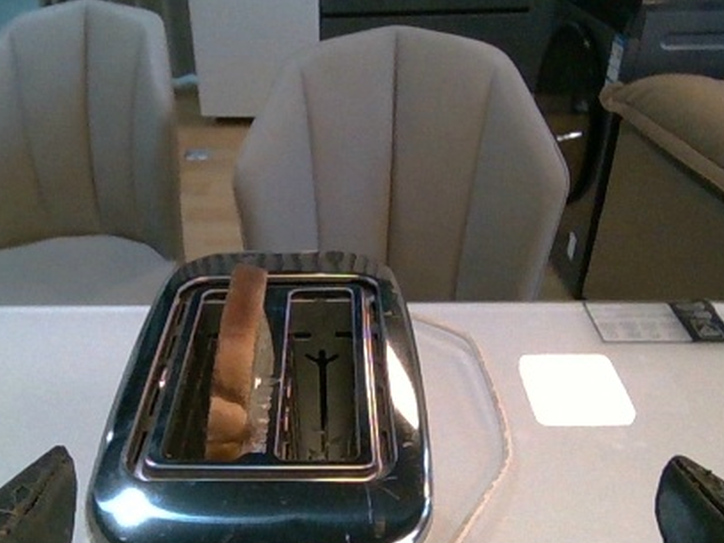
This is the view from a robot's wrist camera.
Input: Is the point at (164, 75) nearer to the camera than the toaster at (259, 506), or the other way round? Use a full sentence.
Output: Of the toaster at (259, 506) and the point at (164, 75), the shallower in depth is the toaster at (259, 506).
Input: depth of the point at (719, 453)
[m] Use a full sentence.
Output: The point at (719, 453) is at a depth of 0.600 m.
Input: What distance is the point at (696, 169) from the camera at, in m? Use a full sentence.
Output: Measured from the camera, the point at (696, 169) is 1.477 m away.
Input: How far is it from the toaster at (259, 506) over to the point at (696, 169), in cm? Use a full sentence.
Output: Measured point to point, the toaster at (259, 506) and the point at (696, 169) are 142.1 cm apart.
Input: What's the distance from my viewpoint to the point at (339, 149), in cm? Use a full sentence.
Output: The camera sees the point at (339, 149) at a depth of 112.1 cm.
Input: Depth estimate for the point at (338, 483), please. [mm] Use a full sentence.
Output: The estimated depth of the point at (338, 483) from the camera is 293 mm.
